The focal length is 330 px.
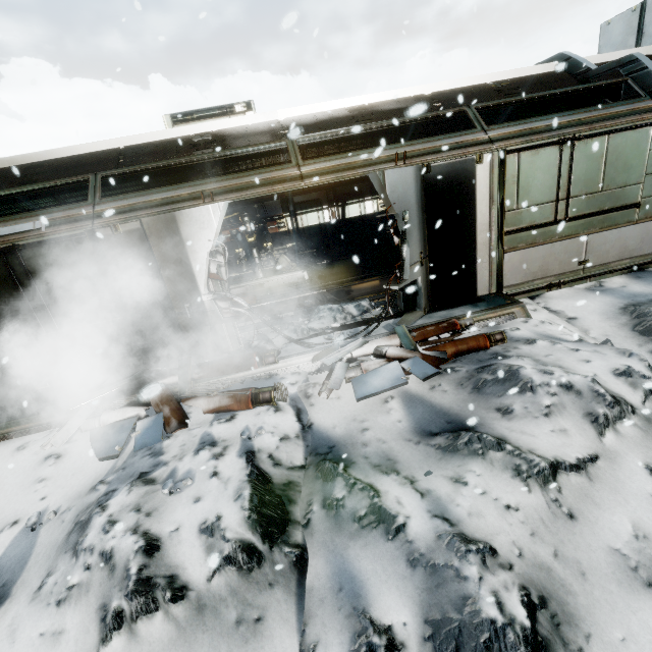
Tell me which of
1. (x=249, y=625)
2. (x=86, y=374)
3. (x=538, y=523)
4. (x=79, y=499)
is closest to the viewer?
(x=249, y=625)

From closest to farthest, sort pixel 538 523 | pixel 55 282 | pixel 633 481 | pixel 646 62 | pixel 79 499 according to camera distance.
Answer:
1. pixel 538 523
2. pixel 633 481
3. pixel 79 499
4. pixel 55 282
5. pixel 646 62

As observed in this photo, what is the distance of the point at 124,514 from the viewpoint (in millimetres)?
3090

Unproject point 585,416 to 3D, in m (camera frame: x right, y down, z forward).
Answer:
(2.82, 0.98, 3.55)

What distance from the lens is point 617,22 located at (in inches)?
512

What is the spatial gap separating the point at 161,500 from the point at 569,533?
3827mm

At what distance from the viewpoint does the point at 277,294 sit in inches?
452

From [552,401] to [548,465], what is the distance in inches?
35.6

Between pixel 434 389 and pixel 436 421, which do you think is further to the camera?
pixel 434 389

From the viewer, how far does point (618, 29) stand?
13016mm

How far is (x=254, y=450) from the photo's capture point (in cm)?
397

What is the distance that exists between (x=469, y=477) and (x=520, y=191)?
5362 mm

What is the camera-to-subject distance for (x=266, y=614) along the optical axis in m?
2.74

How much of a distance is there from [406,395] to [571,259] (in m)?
4.92

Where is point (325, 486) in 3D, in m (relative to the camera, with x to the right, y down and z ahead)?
(-0.01, 1.74, 3.53)

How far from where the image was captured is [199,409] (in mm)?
5121

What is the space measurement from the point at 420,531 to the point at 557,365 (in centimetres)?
283

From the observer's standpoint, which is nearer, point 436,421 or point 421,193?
point 436,421

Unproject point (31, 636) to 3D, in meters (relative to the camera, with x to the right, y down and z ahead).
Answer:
(-2.29, 2.41, 2.54)

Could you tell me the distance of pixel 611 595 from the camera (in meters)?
2.58

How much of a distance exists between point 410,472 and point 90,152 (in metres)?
8.96

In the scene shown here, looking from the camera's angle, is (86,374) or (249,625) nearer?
(249,625)

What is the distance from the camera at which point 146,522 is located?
3.03 meters
